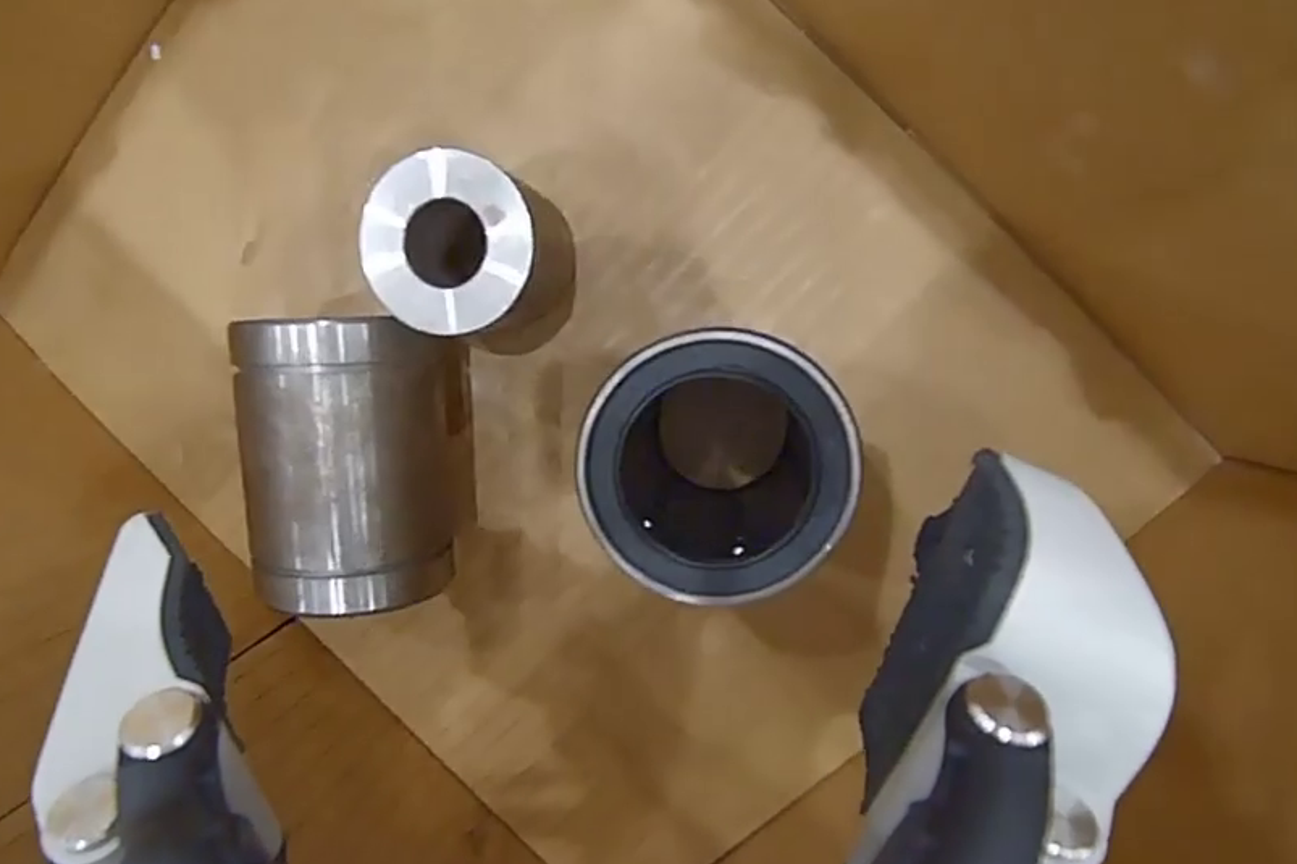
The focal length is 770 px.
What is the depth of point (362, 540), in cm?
17.6
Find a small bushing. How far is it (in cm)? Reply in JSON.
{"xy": [464, 243], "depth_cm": 17.0}
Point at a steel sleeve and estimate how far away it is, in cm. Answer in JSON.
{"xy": [339, 465], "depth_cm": 17.3}
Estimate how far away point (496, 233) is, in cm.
15.7
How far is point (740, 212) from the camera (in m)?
0.194
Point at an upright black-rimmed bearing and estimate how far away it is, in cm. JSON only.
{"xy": [719, 465], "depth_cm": 20.3}
